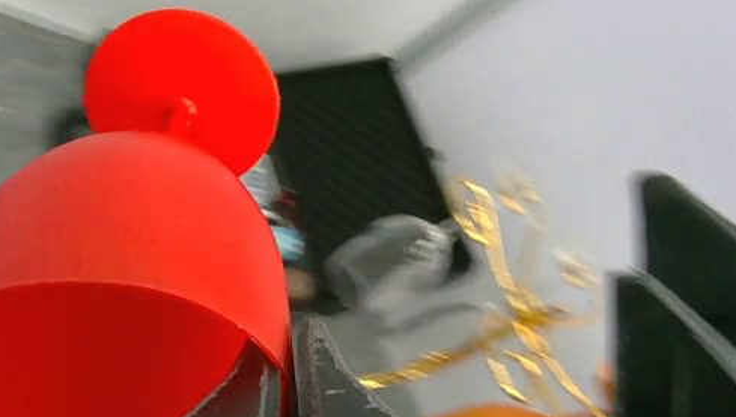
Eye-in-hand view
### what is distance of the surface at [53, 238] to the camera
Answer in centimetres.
10.6 cm

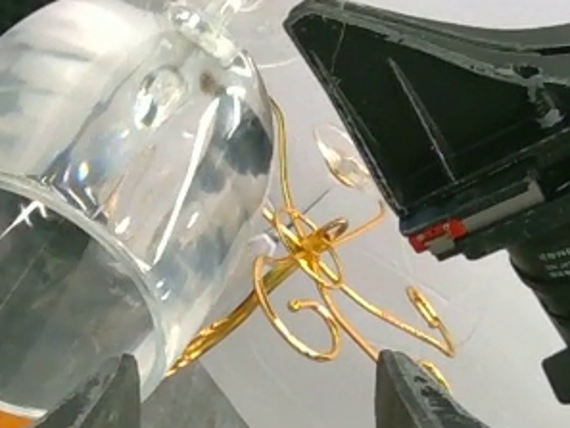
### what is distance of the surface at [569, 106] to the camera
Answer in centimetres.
27.8 cm

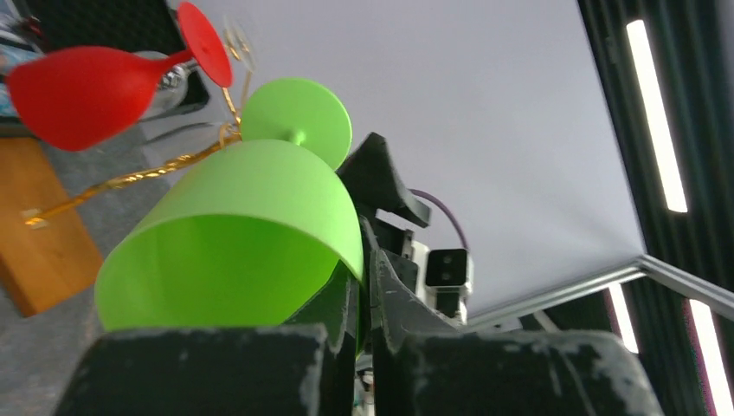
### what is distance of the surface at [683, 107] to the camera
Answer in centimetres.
210.9 cm

